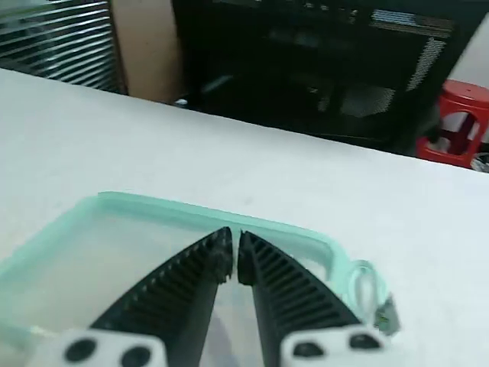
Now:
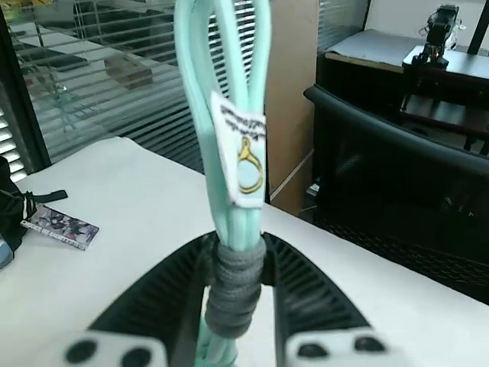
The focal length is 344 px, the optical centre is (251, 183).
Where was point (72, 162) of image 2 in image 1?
out of view
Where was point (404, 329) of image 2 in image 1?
[289, 175]
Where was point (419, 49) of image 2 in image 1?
out of view
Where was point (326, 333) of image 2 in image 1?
on the gripper
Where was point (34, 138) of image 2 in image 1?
out of view
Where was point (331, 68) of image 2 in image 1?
out of view
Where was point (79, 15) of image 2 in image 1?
out of view
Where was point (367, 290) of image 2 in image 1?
[243, 150]
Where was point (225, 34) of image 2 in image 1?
out of view
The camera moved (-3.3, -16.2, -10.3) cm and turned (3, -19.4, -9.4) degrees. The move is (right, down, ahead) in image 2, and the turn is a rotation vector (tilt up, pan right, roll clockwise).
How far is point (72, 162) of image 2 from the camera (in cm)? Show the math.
Same point in image 1: out of view, so can't triangulate
Depth by eye ≈ 70.8 cm
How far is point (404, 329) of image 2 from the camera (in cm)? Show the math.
Same point in image 1: (289, 175)
Lens distortion: small
Without the rotation = (289, 175) rotated by (-3, 19.4, 9.4) degrees = (415, 210)
Parallax in y = 210 − 329 = -119 px
Pixels from centre = 210 − 183 = 27 px
Depth = (focal length × move down − pixels from centre × move ahead) ÷ parallax = (344 × (-16.2) − 27 × (-10.3)) ÷ (-119) = (-5572.8 − (-278.1)) ÷ (-119) = -5294.7 ÷ (-119) = 44.5 cm
